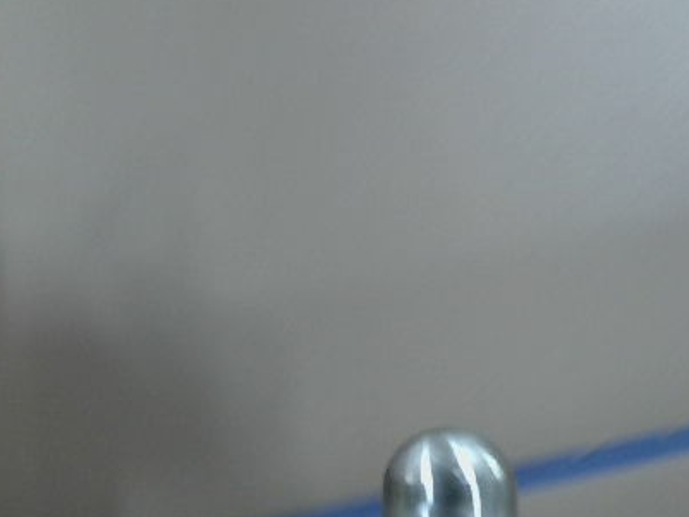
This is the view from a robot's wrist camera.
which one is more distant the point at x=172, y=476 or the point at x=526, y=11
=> the point at x=526, y=11
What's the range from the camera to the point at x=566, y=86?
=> 32.7 cm
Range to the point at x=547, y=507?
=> 27.4 cm
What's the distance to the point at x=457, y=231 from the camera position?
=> 30.9 cm
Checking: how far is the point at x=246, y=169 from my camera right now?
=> 31.9 cm
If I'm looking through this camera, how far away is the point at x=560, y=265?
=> 30.3 cm
